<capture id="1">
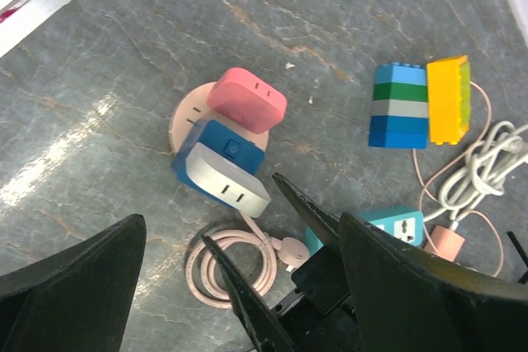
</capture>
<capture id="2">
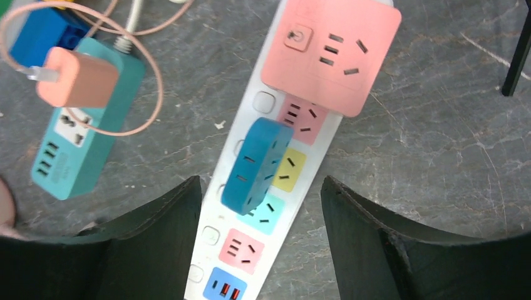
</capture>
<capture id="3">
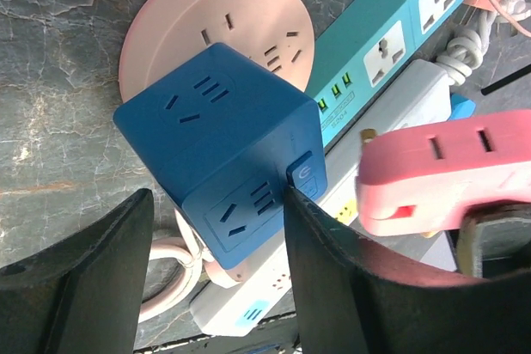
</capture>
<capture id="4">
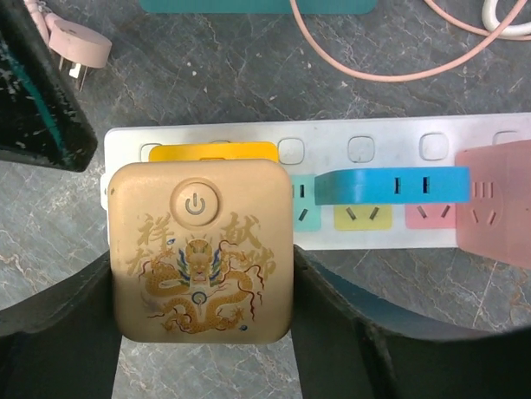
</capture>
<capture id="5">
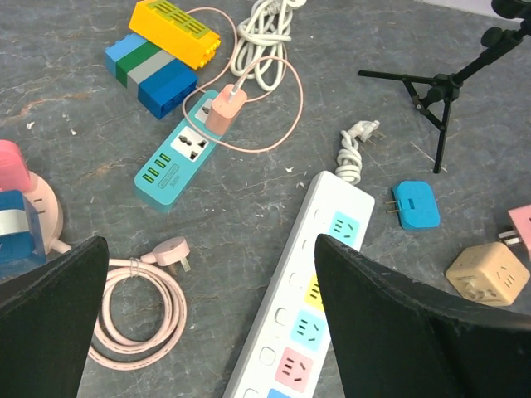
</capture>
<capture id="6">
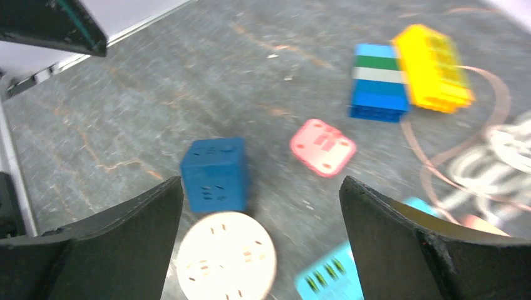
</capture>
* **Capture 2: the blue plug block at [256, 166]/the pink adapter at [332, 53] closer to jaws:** The blue plug block
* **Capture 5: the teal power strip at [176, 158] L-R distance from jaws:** 3.9 centimetres left
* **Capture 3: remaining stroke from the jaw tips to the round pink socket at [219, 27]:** 6.0 centimetres
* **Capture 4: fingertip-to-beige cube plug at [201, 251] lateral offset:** 0.1 centimetres left
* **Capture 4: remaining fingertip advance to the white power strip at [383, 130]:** 9.4 centimetres
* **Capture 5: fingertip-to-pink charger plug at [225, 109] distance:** 26.4 centimetres
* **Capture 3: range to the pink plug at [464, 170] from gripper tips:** 8.5 centimetres
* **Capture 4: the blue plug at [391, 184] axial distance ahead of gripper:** 3.1 centimetres
